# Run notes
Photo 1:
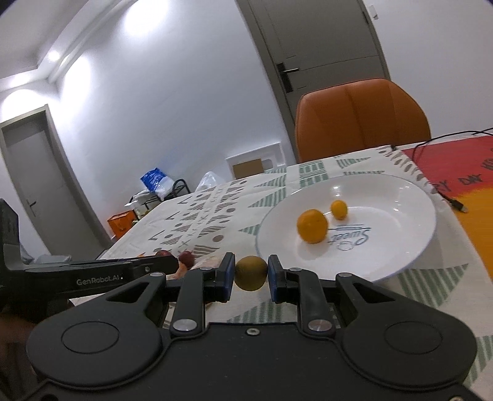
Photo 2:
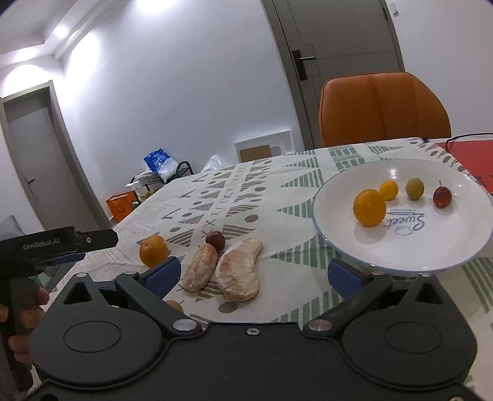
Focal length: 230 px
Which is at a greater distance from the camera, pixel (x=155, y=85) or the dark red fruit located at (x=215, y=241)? Pixel (x=155, y=85).
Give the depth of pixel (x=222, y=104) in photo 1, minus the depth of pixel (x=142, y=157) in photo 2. -42 cm.
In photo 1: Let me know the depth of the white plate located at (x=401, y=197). 24 cm.
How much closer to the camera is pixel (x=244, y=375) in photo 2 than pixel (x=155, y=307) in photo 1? 3 cm.
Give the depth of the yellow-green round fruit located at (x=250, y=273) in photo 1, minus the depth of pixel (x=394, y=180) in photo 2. -14 cm.
